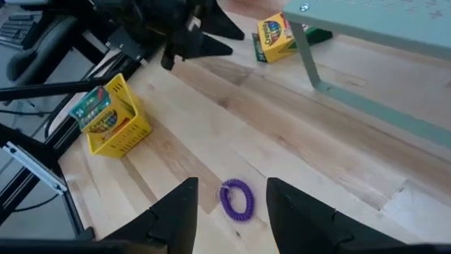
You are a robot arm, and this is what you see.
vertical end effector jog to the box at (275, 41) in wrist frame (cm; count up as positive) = 6
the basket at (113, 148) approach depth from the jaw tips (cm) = 35
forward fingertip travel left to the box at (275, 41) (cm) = 33
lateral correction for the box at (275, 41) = right
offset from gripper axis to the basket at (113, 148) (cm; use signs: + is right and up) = (-18, -12)
